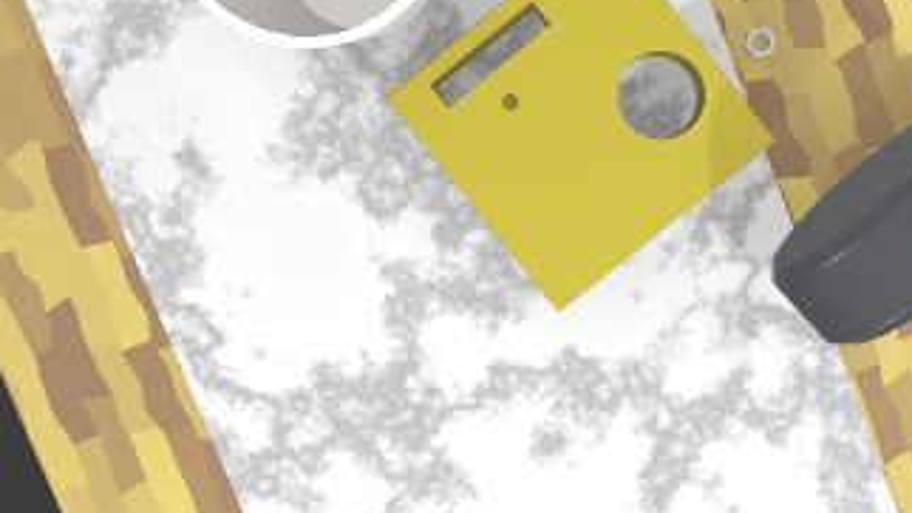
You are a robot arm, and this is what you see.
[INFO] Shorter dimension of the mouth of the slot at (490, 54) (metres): 0.010
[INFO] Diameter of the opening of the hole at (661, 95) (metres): 0.030
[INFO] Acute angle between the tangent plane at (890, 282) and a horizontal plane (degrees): 26
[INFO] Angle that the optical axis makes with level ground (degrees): 84
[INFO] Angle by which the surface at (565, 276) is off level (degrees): 0
